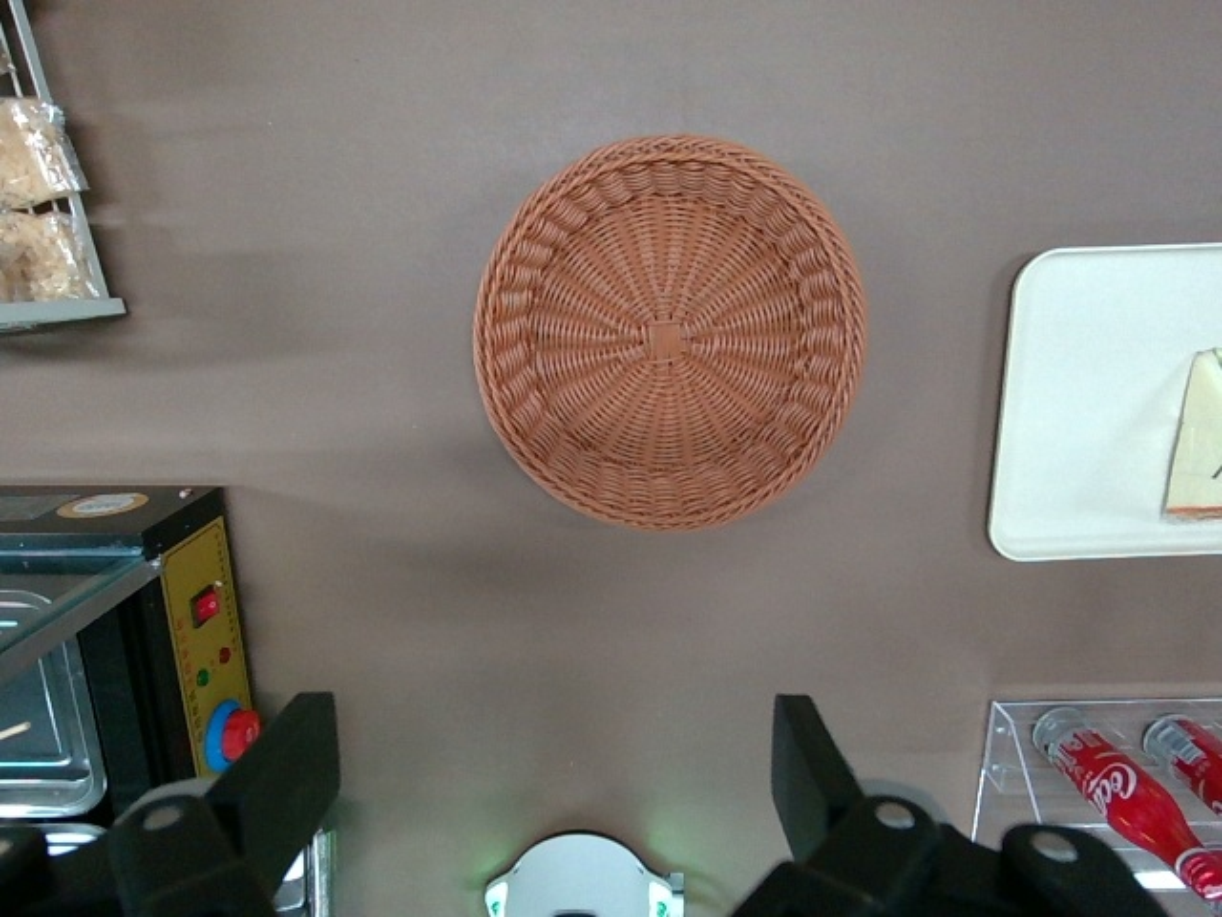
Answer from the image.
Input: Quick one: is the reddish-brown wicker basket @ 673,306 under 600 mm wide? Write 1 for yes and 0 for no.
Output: 1
